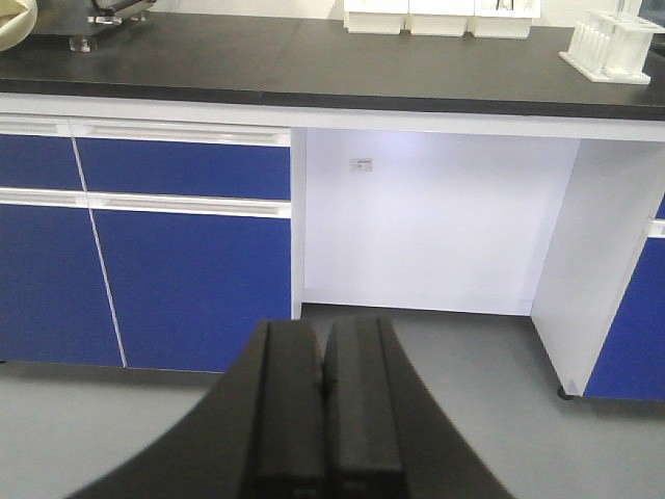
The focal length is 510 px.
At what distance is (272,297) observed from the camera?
1.071 meters

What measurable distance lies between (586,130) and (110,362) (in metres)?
1.077

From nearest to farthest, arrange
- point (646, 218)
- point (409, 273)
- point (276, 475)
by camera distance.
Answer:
point (276, 475)
point (646, 218)
point (409, 273)

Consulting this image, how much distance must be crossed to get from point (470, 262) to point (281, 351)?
4.381ft

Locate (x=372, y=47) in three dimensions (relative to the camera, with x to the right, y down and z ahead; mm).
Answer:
(109, -398, 1146)

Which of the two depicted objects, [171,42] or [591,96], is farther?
[171,42]

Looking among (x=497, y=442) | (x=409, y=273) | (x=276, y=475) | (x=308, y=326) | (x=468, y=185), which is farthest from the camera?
(x=409, y=273)

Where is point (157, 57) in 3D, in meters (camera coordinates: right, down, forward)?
(-0.323, -0.330, 1.010)

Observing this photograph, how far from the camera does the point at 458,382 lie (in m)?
1.205

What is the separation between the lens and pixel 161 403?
1.163 m

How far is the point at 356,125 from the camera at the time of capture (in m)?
0.864

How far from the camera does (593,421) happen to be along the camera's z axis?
3.709 ft

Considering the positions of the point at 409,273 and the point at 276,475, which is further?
the point at 409,273

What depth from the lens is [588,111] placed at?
32.37 inches

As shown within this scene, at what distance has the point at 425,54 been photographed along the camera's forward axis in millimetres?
1098

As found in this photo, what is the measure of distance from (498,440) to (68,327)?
95.3cm

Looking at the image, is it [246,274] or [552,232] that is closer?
[246,274]

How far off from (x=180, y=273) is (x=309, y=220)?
402mm

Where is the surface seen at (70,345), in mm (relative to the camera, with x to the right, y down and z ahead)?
(-569, 267, 1165)

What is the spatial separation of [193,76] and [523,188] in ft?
2.683

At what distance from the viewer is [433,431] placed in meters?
0.079

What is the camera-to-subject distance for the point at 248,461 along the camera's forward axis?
0.069 meters

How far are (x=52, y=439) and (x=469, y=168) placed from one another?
43.26 inches
